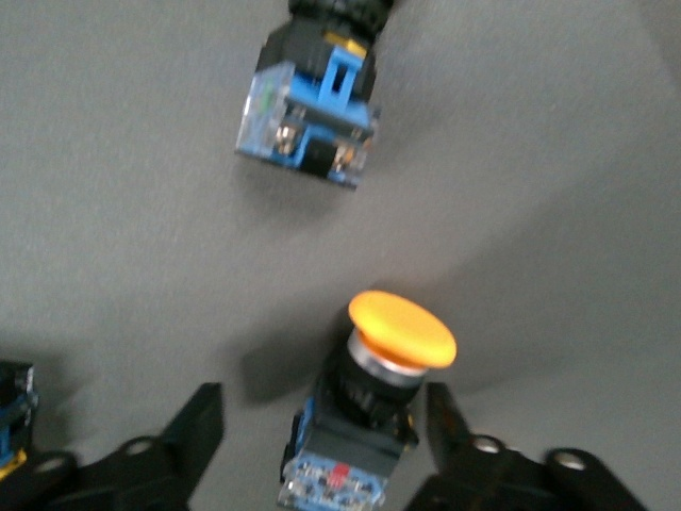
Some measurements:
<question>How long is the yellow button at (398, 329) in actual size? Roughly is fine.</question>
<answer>39 mm</answer>
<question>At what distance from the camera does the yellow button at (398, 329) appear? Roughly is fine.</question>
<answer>135 mm</answer>
